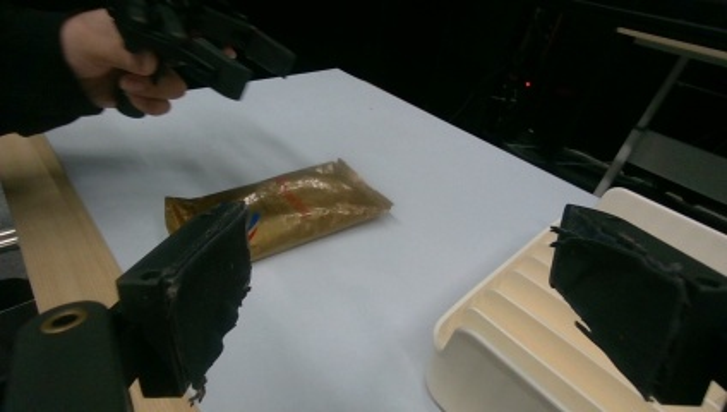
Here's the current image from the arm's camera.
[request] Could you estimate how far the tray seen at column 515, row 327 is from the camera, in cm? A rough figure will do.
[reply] The depth is 23cm.
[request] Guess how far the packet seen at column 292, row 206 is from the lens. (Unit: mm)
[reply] About 347mm.
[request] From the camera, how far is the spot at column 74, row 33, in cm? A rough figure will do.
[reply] Somewhere near 28cm.
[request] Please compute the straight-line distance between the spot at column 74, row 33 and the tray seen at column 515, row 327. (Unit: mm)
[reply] About 379mm apart.
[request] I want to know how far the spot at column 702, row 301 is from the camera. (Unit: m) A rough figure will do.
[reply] Roughly 0.06m from the viewpoint.
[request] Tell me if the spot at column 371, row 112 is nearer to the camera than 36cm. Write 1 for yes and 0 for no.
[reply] 0
